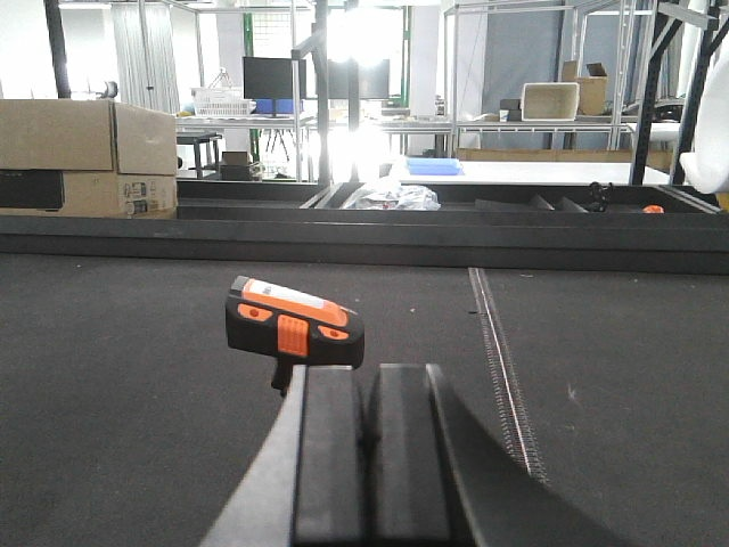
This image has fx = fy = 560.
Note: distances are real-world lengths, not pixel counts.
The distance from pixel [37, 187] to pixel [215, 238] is 370 mm.
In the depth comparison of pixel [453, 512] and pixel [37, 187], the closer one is pixel [453, 512].
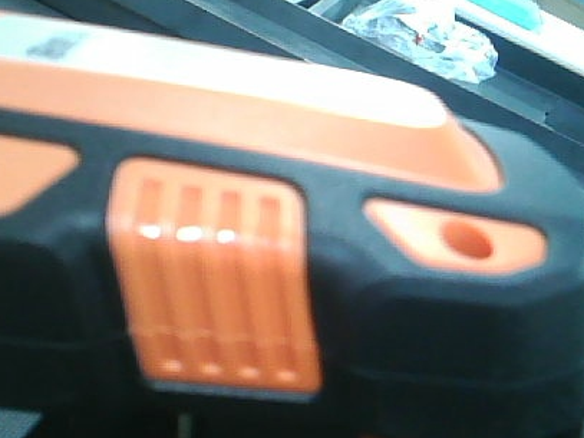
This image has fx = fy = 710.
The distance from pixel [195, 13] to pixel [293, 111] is 709 mm.
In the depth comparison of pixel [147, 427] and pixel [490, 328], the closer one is pixel [490, 328].
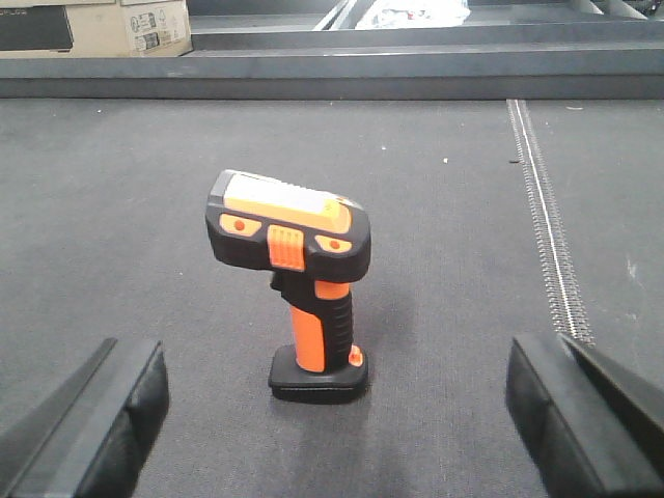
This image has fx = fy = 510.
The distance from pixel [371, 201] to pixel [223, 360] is 280 mm.
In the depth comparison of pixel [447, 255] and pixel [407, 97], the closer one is pixel [447, 255].
